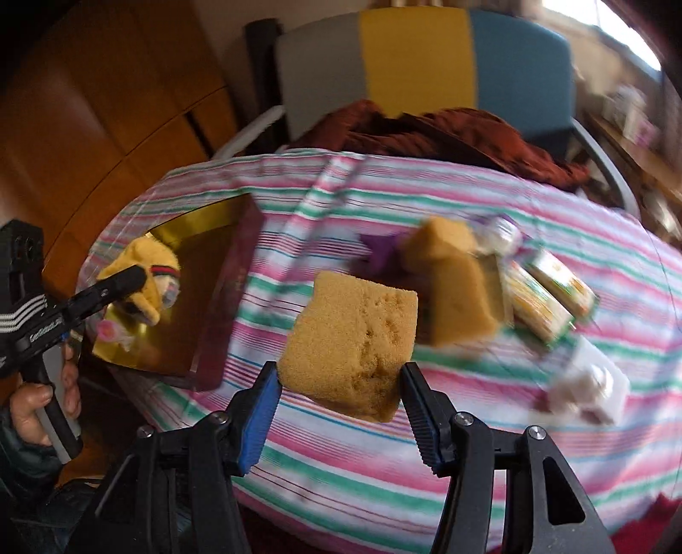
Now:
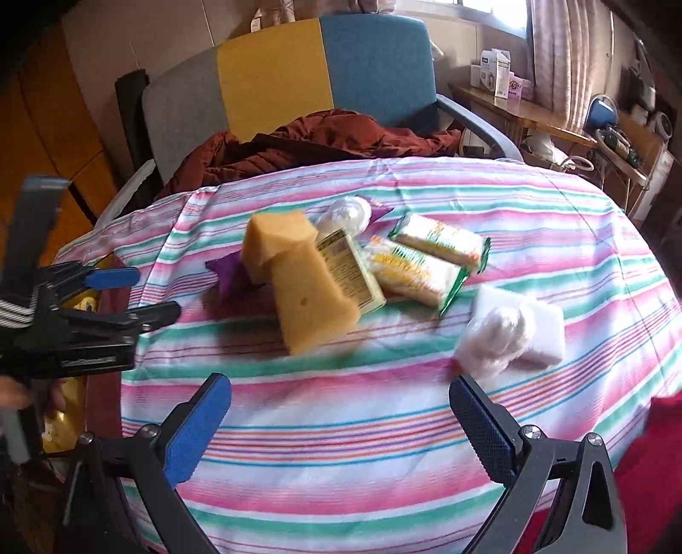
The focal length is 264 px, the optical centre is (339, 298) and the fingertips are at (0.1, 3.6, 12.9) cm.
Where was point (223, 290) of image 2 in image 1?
[378, 268]
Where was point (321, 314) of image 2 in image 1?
[468, 322]
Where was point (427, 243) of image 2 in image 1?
[552, 282]
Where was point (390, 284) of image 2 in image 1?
[517, 310]
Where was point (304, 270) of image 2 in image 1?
[463, 280]
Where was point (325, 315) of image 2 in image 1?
[472, 325]
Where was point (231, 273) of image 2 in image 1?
[387, 255]
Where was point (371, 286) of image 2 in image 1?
[505, 309]
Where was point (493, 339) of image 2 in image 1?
[579, 388]
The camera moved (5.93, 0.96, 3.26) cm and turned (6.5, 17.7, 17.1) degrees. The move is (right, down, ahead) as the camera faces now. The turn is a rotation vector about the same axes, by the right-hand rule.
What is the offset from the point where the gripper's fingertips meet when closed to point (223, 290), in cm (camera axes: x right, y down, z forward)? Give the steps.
In image 1: (378, 268)
Lens distortion: too large to triangulate
Depth by eye ~ 23.6 cm
Right of the camera ~ -11.3 cm
Down from the camera ~ -0.8 cm
From the fingertips = (right, down, depth) - fingertips = (-11.3, -0.8, 23.6) - (0.1, 3.6, 12.9) = (-11.4, -4.4, 10.7) cm
Between the fingers? no
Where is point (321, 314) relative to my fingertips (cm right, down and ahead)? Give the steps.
In image 1: (468, 322)
Lens distortion: too large to triangulate
Depth by eye ~ 18.1 cm
Right of the camera = (x - centre x) * depth / focal length = (321 - 339) * 18.1 / 264 = -1.2 cm
Down from the camera = (y - centre y) * depth / focal length = (314 - 298) * 18.1 / 264 = 1.1 cm
From the fingertips = (right, down, depth) - fingertips = (-1.2, 1.1, 18.1) - (0.1, 3.6, 12.9) = (-1.3, -2.5, 5.2) cm
Between the fingers? no
